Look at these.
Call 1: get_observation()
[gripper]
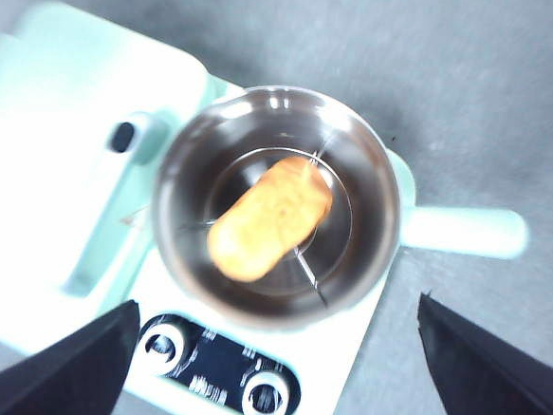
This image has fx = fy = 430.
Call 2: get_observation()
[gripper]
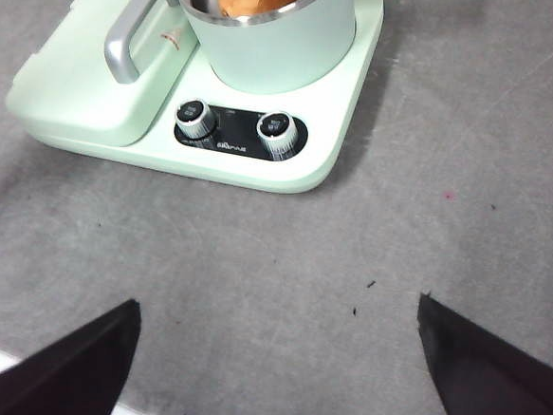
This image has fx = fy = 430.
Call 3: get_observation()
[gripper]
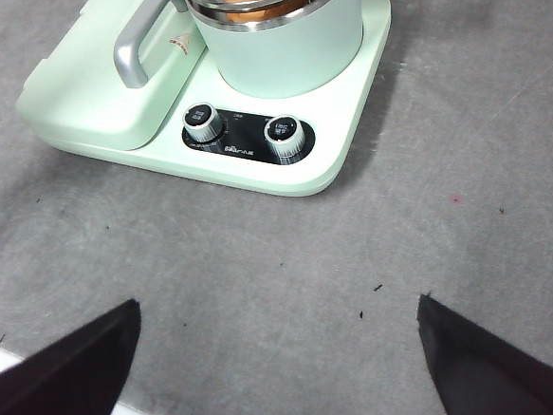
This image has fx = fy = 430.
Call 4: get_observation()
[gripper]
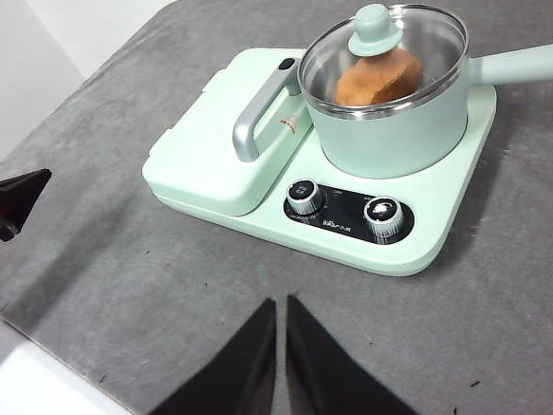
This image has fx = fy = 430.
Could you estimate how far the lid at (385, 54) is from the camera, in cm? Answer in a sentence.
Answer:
From where the picture was taken, the lid at (385, 54) is about 40 centimeters away.
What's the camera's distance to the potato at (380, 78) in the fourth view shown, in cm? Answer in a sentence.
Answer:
The estimated depth of the potato at (380, 78) in the fourth view shown from the camera is 40 centimeters.
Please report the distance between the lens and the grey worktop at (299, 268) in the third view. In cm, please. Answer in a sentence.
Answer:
The camera sees the grey worktop at (299, 268) in the third view at a depth of 38 centimeters.
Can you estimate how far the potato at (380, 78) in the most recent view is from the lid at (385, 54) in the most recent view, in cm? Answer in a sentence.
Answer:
The distance separating the lid at (385, 54) in the most recent view and the potato at (380, 78) in the most recent view is roughly 2 centimeters.
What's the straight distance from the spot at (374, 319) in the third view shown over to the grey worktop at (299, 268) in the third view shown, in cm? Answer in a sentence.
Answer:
Going straight from the spot at (374, 319) in the third view shown to the grey worktop at (299, 268) in the third view shown covers 8 centimeters.
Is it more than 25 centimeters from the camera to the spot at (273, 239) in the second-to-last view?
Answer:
yes
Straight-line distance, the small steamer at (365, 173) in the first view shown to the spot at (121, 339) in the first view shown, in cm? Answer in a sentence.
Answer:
In the real scene, the small steamer at (365, 173) in the first view shown and the spot at (121, 339) in the first view shown are separated by 19 centimeters, point to point.
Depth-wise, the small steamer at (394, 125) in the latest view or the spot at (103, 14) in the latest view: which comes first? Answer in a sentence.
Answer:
Looking at the small steamer at (394, 125) in the latest view and the spot at (103, 14) in the latest view, what sits nearer the lens is the small steamer at (394, 125) in the latest view.
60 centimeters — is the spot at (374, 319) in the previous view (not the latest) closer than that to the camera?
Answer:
yes
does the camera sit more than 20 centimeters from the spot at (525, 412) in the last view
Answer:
yes
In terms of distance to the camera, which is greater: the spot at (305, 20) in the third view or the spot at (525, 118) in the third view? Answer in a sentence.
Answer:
Between the spot at (525, 118) in the third view and the spot at (305, 20) in the third view, the one that lies farther from the camera is the spot at (525, 118) in the third view.
